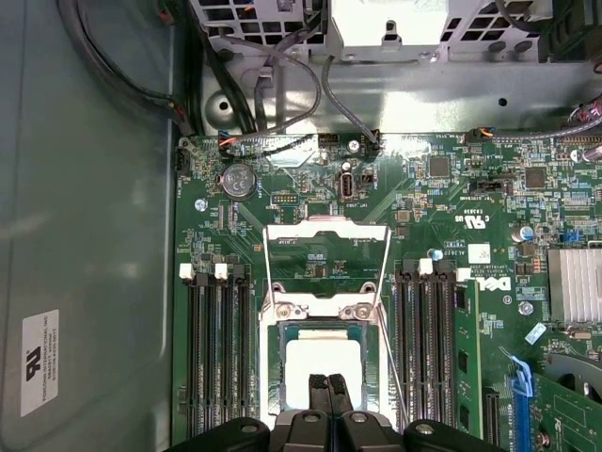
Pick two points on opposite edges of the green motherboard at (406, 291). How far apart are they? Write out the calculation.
Physical span ≈ 22.6 cm
Edges: (174, 290), (562, 292)
Span in the image = √((562 − 174)² + (292 − 290)²) = 388 px
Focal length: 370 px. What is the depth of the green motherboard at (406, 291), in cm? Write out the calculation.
Distance = focal length × physical span / span in the image = 370 × 22.6 / 388 = 21.6 cm
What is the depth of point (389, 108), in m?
0.243
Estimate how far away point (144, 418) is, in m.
0.195
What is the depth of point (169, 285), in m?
0.221
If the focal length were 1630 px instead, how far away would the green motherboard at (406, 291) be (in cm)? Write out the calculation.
Distance = focal length × physical span / span in the image = 1630 × 22.6 / 388 = 94.9 cm
